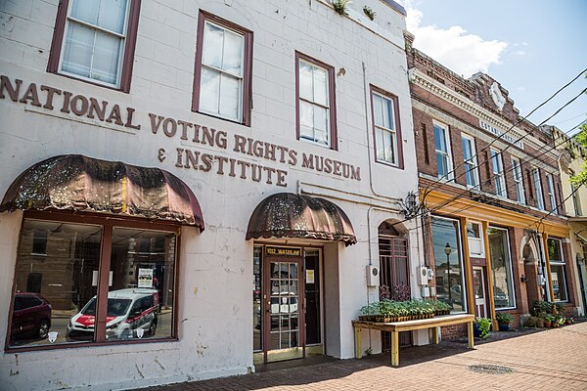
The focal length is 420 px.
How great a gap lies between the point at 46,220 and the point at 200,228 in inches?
87.3

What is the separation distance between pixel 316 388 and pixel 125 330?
10.4ft

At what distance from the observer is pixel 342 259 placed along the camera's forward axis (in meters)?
9.44

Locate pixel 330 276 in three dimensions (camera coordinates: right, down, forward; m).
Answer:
(0.84, 1.84, 9.48)

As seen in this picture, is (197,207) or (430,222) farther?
(430,222)

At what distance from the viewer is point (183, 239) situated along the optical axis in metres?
7.14

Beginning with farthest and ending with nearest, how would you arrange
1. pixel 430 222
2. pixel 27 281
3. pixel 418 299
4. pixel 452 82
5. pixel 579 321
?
pixel 579 321 > pixel 452 82 > pixel 430 222 > pixel 418 299 > pixel 27 281

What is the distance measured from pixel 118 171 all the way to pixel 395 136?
809 cm

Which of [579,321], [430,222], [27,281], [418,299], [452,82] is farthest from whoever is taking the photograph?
[579,321]

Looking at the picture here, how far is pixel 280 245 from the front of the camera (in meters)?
9.12

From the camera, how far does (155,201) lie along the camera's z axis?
237 inches

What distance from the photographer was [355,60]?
11.1m

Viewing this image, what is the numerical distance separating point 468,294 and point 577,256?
1173 centimetres

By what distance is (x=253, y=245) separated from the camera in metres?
8.52

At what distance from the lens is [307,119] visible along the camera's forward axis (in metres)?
9.74

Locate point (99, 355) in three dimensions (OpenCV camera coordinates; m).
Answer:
(-2.79, 2.30, 5.96)

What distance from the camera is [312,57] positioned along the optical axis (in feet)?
32.9

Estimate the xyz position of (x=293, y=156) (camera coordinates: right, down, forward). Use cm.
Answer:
(-1, -84, 898)

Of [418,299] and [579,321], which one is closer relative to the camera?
[418,299]

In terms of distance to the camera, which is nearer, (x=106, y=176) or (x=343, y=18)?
(x=106, y=176)

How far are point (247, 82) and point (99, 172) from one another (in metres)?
3.90

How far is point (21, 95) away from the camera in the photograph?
595 cm

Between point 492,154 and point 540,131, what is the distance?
20.9 feet
